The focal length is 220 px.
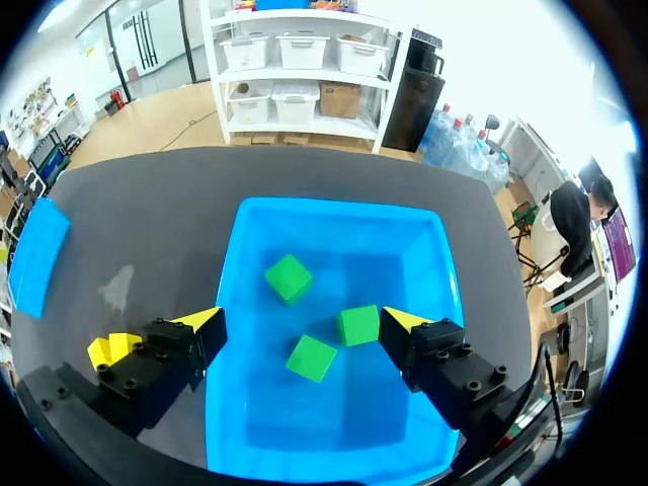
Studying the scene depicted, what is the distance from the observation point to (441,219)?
254mm

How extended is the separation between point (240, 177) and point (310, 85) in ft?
4.28

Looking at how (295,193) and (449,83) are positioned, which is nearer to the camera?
(295,193)

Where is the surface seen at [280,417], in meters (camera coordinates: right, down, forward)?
(-0.026, 0.157, 0.135)

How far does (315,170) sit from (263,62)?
1177mm

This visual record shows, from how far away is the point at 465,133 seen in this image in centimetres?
103.0

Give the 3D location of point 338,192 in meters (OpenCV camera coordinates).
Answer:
(0.034, -0.055, 0.264)

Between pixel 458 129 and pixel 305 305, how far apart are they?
154.3 cm

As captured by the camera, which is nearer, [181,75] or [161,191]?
[161,191]

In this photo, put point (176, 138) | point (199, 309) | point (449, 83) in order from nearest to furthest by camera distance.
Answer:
point (199, 309) < point (449, 83) < point (176, 138)

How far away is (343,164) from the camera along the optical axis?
0.956 ft

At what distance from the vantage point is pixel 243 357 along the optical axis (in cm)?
14.7

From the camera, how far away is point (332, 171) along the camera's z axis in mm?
283

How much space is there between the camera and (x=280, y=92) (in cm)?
112.0

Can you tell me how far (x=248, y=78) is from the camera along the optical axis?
0.96m

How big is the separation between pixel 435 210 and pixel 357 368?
226 millimetres

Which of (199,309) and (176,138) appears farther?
(176,138)

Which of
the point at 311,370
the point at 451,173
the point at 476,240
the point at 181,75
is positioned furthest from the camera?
the point at 181,75

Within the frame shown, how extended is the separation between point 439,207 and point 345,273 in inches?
7.11

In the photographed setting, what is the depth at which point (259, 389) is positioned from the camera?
5.78 inches

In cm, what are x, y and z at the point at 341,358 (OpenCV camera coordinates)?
(2.7, 10.8, 16.5)

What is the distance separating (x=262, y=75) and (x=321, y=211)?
123.1 centimetres

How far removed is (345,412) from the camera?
5.49 inches
